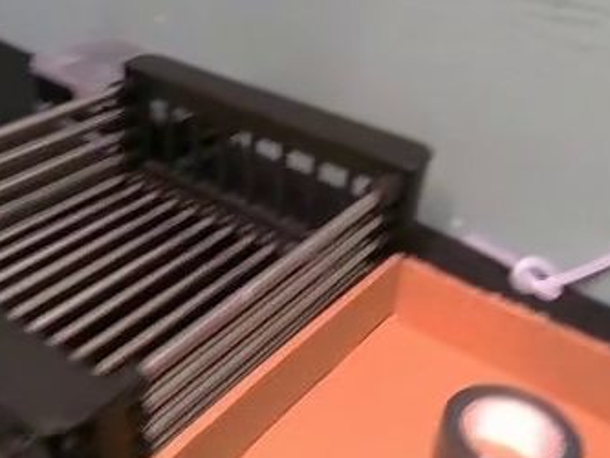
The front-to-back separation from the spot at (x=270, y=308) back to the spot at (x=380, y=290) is 69 millimeters.
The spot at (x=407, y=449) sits 330 millimeters from the camera.
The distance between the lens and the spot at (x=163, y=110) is 483 millimeters.
